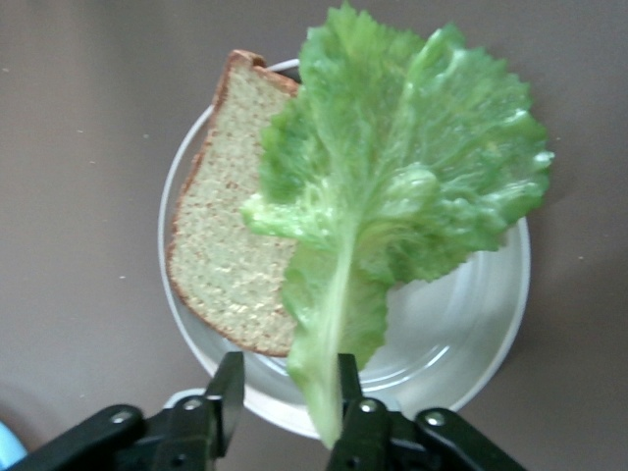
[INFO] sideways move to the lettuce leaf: right 0.050 meters
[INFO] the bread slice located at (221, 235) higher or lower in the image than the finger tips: higher
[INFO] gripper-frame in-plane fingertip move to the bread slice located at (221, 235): left 0.040 meters, up 0.055 meters
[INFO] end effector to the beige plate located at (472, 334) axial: 0.017 meters
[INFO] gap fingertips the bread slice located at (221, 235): 0.083 meters
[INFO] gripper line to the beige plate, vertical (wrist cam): up 0.012 meters
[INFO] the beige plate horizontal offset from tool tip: right 0.085 meters
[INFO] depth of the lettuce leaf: 0.155 meters
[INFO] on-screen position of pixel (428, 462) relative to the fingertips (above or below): below
